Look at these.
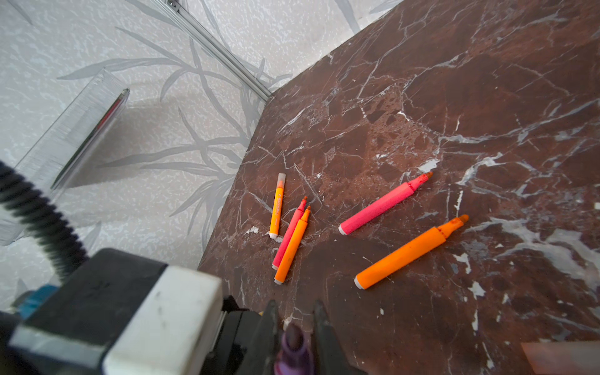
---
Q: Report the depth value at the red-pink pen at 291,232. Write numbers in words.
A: thirty-five centimetres
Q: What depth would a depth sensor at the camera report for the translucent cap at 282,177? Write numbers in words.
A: forty-five centimetres
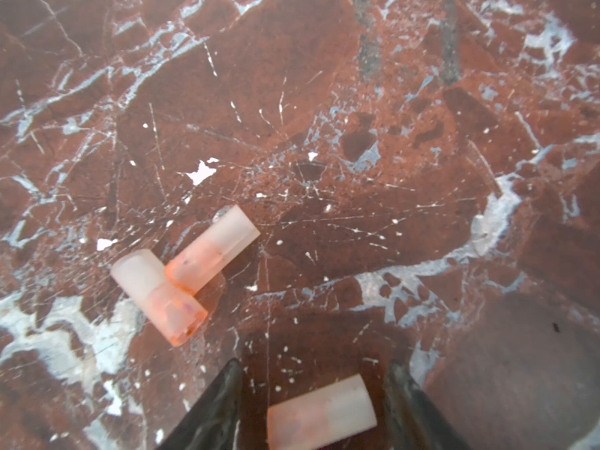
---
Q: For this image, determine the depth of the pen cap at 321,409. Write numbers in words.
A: nine centimetres
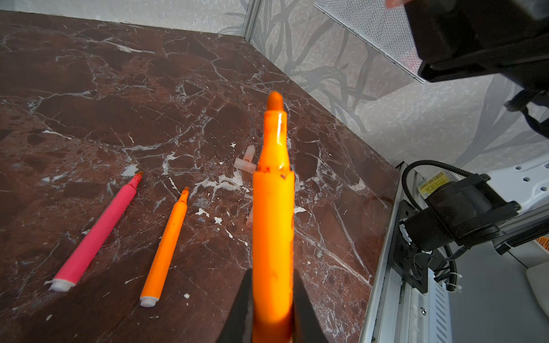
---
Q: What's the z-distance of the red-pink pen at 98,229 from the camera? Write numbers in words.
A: eighteen centimetres
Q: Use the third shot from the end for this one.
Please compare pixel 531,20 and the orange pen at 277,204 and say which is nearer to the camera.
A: pixel 531,20
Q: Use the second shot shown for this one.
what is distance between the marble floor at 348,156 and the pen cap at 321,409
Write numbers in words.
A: ten centimetres
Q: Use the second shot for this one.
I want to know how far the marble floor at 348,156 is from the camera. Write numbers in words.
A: twelve centimetres
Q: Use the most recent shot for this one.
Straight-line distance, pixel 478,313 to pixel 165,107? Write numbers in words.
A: sixty-five centimetres
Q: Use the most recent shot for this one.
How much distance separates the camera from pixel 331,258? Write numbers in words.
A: twenty-nine centimetres
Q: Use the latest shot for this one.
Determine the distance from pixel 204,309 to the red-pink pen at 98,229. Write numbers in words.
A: twelve centimetres
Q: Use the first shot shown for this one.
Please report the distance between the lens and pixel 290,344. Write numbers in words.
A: seven centimetres
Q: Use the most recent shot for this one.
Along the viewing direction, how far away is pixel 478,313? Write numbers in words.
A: thirty-four centimetres
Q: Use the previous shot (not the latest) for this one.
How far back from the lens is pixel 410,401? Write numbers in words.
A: seven centimetres
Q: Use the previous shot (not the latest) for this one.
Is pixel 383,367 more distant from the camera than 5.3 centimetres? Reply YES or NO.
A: YES
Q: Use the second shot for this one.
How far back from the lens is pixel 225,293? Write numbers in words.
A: eleven centimetres
